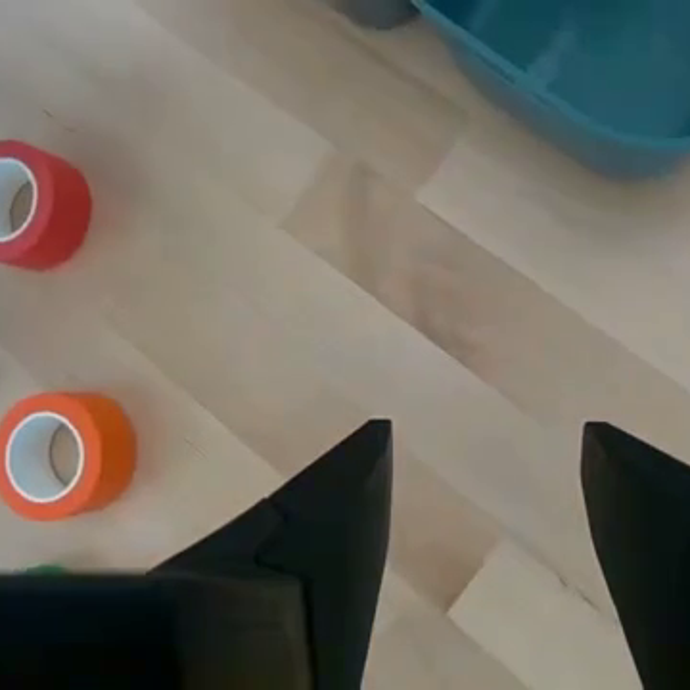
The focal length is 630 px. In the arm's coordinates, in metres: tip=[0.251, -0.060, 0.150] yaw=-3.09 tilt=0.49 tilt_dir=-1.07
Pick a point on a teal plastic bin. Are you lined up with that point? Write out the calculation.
Teal plastic bin: at (631, 77)
Going straight down, the gripper lands at: (544, 414)
Offset right in the image ≈ 0.040 m
Offset up in the image ≈ 0.146 m
Image right, in the arm's axes = (cos(yaw), sin(yaw)) = (cos(-3.09), sin(-3.09)) = (-0.999, -0.052)
Image up, in the arm's axes = (-sin(yaw), cos(yaw)) = (0.052, -0.999)
Move = offset right * image right + offset up * image up = 0.040 * (-0.999, -0.052) + 0.146 * (0.052, -0.999) = (-0.032, -0.148) m
New position = tip + move = (0.251, -0.060) + (-0.032, -0.148) = (0.219, -0.208) m
Length of the move = sqrt((-0.032)^2 + (-0.148)^2) = 0.151 m
Lined up (within 0.02 m)? 0.151 >= 0.02, so no
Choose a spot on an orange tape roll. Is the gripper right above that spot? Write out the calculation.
Orange tape roll: at (85, 414)
Going straight down, the gripper lands at: (544, 414)
Offset right in the image ≈ -0.212 m
Offset up in the image ≈ -0.001 m
Image right, in the arm's axes = (cos(yaw), sin(yaw)) = (cos(-3.09), sin(-3.09)) = (-0.999, -0.052)
Image up, in the arm's axes = (-sin(yaw), cos(yaw)) = (0.052, -0.999)
Move = offset right * image right + offset up * image up = -0.212 * (-0.999, -0.052) + (-0.001) * (0.052, -0.999) = (0.212, 0.012) m
New position = tip + move = (0.251, -0.060) + (0.212, 0.012) = (0.463, -0.048) m
Length of the move = sqrt(0.212^2 + 0.012^2) = 0.212 m
Lined up (within 0.02 m)? 0.212 >= 0.02, so no
